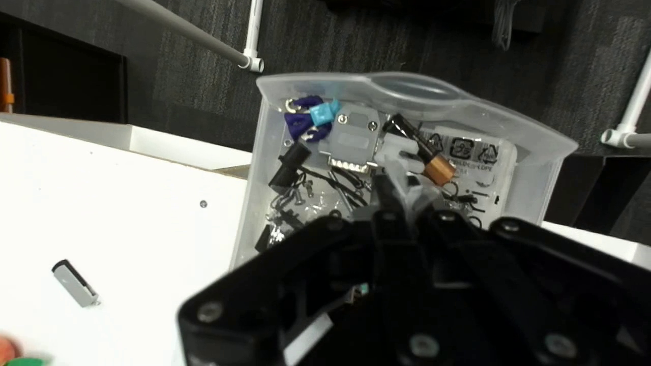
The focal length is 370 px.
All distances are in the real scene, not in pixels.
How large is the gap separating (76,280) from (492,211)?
1.317 ft

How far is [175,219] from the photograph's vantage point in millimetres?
370

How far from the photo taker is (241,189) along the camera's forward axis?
35.8cm

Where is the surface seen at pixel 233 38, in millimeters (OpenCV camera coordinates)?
(-287, -450, 1147)

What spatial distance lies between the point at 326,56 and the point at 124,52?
660 mm

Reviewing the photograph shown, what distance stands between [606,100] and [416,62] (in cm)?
52.2

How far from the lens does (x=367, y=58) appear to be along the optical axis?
3.591 ft

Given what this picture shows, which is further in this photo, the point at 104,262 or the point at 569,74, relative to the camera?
the point at 569,74

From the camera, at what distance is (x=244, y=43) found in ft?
3.752

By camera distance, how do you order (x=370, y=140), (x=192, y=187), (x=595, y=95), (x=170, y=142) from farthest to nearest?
(x=595, y=95)
(x=170, y=142)
(x=192, y=187)
(x=370, y=140)

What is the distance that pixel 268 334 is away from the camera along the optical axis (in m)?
0.086

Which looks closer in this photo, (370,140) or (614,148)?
(370,140)

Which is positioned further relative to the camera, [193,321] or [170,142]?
[170,142]

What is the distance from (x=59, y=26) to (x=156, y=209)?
1.239m

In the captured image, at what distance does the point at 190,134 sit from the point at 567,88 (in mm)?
1117

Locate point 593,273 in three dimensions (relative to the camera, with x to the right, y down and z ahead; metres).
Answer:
(0.070, 0.023, 0.098)

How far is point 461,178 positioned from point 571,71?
3.411ft

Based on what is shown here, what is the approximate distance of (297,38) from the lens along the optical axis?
1.120 m

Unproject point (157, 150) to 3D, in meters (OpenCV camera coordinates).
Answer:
(-0.310, -0.063, 0.686)

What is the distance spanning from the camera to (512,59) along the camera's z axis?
1039 mm

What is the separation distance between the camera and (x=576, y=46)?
1.014 m

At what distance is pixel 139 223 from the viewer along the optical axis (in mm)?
376

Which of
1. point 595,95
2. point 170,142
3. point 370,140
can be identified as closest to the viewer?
point 370,140
